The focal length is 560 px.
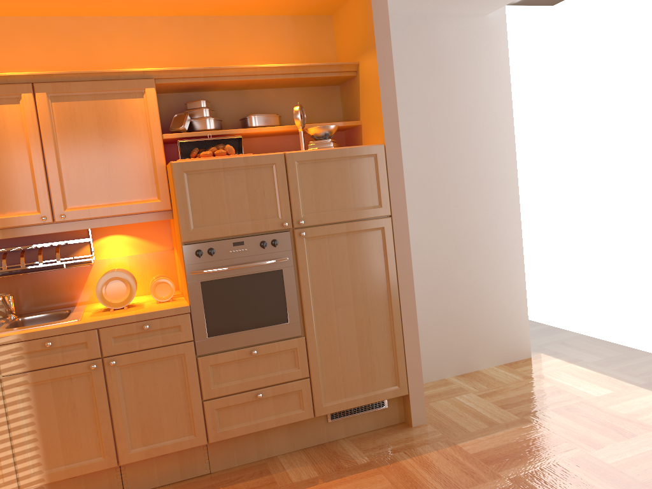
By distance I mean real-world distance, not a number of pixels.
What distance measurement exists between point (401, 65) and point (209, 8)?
1346 mm

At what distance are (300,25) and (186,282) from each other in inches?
72.8

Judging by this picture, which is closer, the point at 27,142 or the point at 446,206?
the point at 27,142

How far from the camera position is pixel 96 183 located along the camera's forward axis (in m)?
2.99

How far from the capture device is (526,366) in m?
4.23

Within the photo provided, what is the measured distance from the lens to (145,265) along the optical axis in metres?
3.41

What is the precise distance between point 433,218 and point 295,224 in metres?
1.35

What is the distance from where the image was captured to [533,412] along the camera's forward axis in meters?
3.43

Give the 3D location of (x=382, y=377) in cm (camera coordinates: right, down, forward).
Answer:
(33, 79, 333)

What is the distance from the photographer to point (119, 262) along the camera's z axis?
3355mm

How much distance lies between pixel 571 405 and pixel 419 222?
1.52 metres

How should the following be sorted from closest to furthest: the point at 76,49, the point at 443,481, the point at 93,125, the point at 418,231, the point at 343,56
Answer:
the point at 443,481 → the point at 93,125 → the point at 76,49 → the point at 343,56 → the point at 418,231

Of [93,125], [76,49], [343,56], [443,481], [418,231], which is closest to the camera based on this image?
[443,481]

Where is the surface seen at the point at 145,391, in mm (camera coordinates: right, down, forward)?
(-921, 749, 2880)

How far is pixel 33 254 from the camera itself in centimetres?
320

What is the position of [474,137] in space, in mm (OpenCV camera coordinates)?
(1086, -779, 4125)

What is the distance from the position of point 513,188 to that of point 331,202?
1786 mm

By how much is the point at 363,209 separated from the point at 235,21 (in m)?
1.45

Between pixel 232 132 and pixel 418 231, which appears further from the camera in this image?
pixel 418 231

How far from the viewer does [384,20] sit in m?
3.19

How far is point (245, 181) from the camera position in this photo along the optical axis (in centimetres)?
299

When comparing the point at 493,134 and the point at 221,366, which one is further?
the point at 493,134

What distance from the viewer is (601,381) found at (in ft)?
12.4
